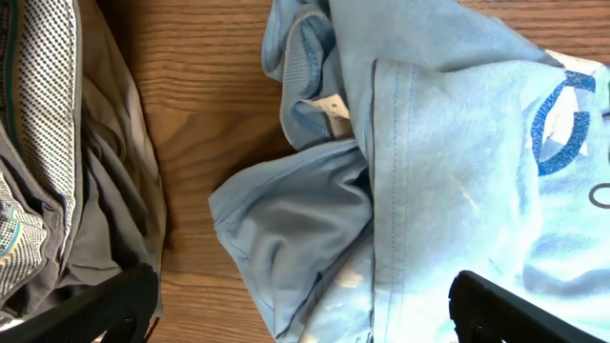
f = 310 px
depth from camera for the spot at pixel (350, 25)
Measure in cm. about 15.9 centimetres
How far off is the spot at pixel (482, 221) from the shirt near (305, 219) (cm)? about 9.9 centimetres
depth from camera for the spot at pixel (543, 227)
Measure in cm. about 18.4 centimetres
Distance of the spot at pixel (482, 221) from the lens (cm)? about 16.8 centimetres
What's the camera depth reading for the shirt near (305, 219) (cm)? about 18.9 centimetres
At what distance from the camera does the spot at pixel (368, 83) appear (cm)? about 16.1 centimetres
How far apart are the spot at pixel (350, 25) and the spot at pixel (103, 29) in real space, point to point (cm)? about 13.9 centimetres
